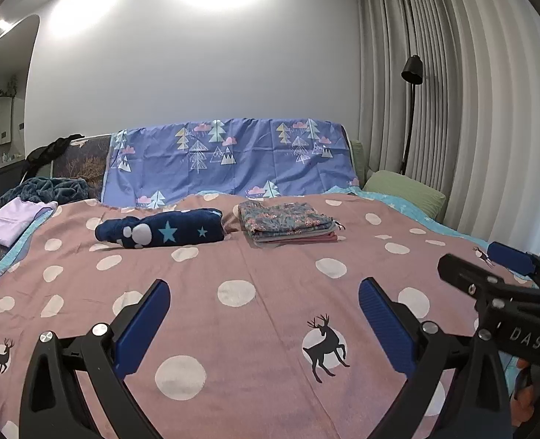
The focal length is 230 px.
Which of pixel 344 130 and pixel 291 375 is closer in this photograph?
pixel 291 375

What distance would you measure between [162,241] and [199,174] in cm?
66.0

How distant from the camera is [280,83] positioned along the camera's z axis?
1.338 m

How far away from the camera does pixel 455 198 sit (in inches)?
35.84

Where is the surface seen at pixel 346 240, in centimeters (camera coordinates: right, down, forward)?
(20.2, 5.5, 58.3)

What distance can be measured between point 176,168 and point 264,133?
540 millimetres

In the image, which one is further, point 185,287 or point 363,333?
point 185,287

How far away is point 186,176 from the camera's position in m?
1.125

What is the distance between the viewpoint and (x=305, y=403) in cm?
20.0

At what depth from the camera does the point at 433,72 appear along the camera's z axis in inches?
32.56

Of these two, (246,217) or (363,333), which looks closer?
(363,333)

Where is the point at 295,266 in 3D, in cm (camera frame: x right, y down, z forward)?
(5.1, 9.4, 45.2)

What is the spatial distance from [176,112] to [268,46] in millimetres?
772

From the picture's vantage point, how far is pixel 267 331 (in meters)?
0.302

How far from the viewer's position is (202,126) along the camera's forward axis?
116.9 centimetres

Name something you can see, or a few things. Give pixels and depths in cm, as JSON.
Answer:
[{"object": "bed", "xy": [262, 330], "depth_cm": 30.3}]

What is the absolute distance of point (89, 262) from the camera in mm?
428

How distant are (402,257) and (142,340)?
0.530m
